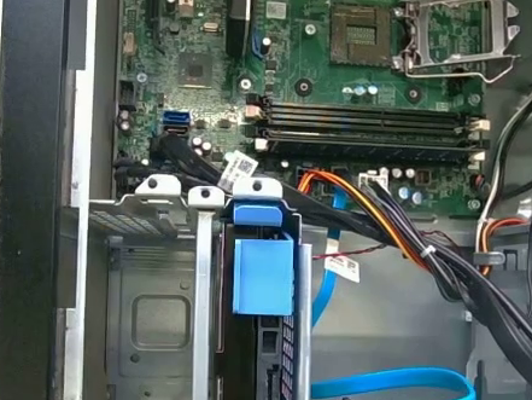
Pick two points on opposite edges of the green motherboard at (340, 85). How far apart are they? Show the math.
True span ≈ 24.3 cm
Edge pixels: (120, 79), (483, 89)
Span in the image = √((483 - 120)² + (89 - 79)²) = 363 px
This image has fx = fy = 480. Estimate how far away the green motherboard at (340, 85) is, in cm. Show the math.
Depth = focal length · true span / span in the image = 480 · 24.3 / 363 = 32.1 cm
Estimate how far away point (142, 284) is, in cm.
31.6
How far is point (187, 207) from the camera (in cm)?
17.2
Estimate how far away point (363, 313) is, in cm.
33.3
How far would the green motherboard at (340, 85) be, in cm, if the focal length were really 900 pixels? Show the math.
Depth = focal length · true span / span in the image = 900 · 24.3 / 363 = 60.2 cm
